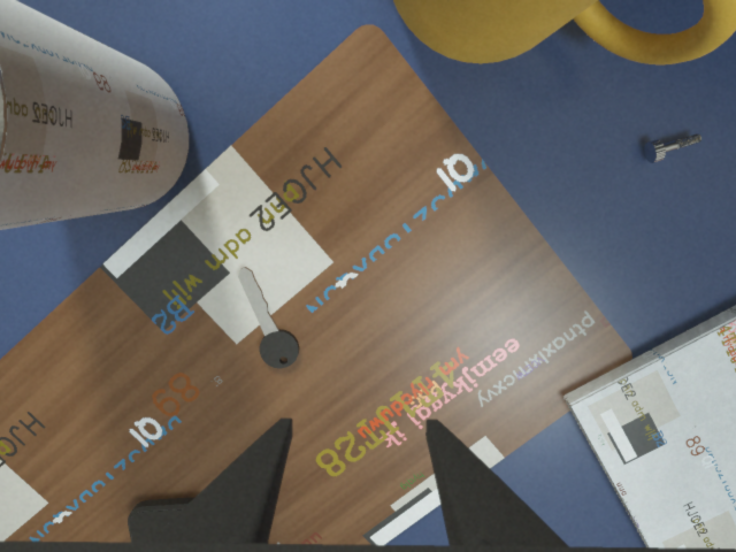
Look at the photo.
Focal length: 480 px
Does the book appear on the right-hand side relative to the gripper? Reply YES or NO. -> YES
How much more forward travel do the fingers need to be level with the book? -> The axial distance from the jaws to the book is 3.8 inches.
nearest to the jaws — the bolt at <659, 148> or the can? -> If you compare the bolt at <659, 148> and the can, the one nearest the gripper jaws is the can.
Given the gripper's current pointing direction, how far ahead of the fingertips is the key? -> The axial distance from the jaws to the key is 4.1 inches.
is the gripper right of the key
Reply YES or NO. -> YES
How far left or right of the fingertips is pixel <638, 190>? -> Compared with the fingertips, pixel <638, 190> sits off to the side by 5.0 inches to the right.
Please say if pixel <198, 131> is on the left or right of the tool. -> For alignment with pixel <198, 131>, the direction of travel is left.
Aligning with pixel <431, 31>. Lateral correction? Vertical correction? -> Depth aside, aligning with pixel <431, 31> needs a move of 1.1 inches to the right and 4.6 inches up.
